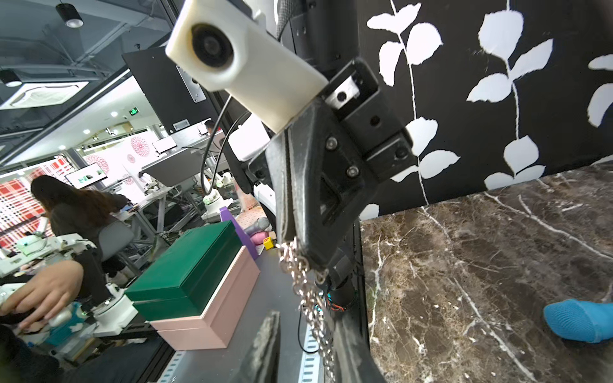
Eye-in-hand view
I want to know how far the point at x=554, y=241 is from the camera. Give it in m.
Roughly 0.41 m.
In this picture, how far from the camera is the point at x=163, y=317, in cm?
Roughly 50 cm.
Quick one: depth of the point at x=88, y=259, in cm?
Roughly 61 cm.
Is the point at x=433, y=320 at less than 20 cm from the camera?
No.
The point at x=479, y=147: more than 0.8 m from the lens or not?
No.
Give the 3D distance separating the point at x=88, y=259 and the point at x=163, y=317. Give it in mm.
Roughly 327 mm.
